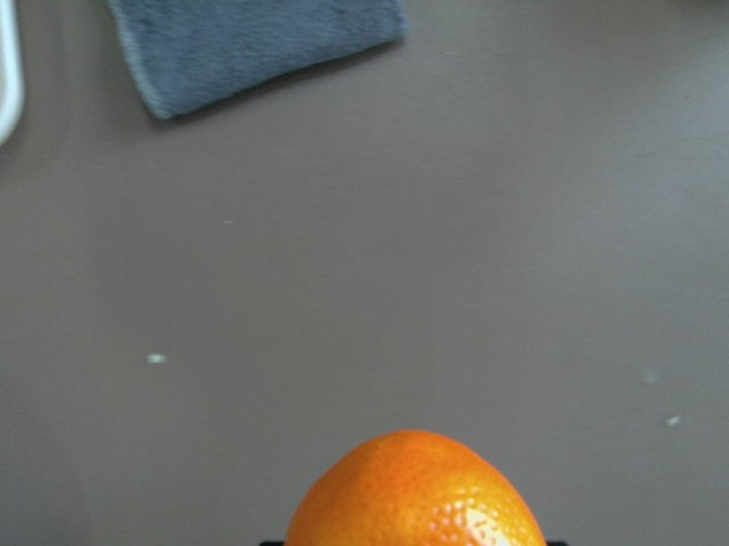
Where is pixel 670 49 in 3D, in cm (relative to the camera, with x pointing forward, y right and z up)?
(24.0, 13.9, 10.2)

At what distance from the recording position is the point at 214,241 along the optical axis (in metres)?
0.24

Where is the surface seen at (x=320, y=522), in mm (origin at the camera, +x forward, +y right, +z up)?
(127, -11, -61)

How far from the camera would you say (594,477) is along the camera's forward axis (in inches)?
9.12

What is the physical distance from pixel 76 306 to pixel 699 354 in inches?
11.14

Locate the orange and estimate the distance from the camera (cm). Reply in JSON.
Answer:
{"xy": [415, 496], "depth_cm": 12.3}

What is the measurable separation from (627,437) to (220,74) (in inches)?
9.59

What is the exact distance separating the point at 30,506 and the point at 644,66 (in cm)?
34.6

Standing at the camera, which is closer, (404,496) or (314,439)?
(404,496)

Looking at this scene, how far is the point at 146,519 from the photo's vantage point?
238mm

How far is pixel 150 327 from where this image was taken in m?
0.24

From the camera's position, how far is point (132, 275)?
0.24m

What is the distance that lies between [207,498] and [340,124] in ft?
0.59

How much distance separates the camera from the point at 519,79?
24.2cm

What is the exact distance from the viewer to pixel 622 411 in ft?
0.76

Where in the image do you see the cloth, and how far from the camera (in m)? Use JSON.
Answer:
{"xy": [251, 44], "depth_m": 0.236}

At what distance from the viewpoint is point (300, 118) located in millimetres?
245

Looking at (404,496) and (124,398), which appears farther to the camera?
(124,398)
